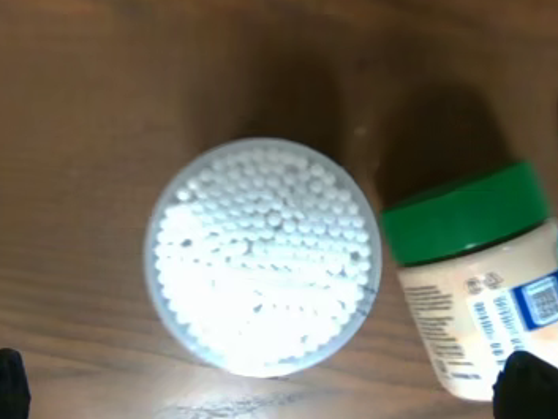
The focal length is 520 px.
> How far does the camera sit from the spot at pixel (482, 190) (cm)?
19.0 centimeters.
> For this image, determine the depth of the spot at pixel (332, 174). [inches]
7.0 inches.
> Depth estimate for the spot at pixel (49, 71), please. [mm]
255 millimeters.
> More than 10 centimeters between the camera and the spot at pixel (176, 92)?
Yes.
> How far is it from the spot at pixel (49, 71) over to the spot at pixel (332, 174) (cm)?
16.7 centimeters.
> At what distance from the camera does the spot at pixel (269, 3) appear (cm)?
25.6 centimeters.
